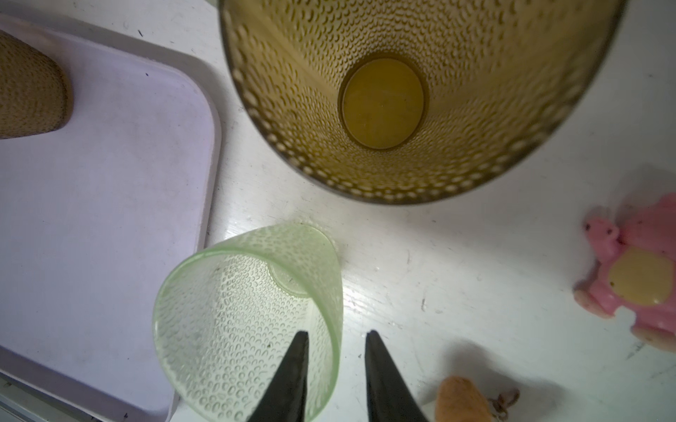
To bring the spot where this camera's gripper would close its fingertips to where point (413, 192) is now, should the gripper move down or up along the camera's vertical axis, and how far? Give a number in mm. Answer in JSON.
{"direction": "up", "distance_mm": 54}

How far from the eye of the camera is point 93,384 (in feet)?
0.678

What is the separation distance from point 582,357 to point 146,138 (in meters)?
0.309

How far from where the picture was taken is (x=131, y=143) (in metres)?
0.161

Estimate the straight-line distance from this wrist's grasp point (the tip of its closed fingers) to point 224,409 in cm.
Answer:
5.4

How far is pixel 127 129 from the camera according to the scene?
16.0 centimetres

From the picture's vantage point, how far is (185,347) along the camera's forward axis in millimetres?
101

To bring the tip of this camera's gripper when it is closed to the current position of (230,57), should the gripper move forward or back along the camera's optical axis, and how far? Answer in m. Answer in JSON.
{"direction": "back", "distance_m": 0.042}

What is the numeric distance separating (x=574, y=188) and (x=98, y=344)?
1.173ft

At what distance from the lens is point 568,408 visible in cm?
15.4

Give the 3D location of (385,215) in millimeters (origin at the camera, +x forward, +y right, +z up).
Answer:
(149, 30, -5)

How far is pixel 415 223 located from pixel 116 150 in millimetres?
207

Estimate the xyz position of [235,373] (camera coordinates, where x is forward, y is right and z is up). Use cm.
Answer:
(11.2, -4.8, -7.4)

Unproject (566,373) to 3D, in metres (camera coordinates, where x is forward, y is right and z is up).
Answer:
(0.150, 0.145, -0.099)

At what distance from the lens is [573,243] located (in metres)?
0.137

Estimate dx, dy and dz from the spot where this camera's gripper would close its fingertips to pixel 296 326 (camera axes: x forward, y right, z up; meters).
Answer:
(0.054, -0.025, -0.019)

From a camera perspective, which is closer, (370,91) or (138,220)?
(370,91)

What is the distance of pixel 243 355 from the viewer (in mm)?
121

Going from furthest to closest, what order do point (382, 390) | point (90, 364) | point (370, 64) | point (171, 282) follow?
point (90, 364) → point (370, 64) → point (171, 282) → point (382, 390)

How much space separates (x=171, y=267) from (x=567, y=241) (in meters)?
0.258

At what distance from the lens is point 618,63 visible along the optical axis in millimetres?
120

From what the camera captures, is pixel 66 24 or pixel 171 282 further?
pixel 66 24

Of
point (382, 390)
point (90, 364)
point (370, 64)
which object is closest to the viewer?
point (382, 390)

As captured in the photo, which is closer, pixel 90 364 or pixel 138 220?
pixel 138 220

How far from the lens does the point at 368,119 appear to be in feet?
0.456

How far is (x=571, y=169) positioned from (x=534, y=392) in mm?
136

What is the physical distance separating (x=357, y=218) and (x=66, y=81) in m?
0.211
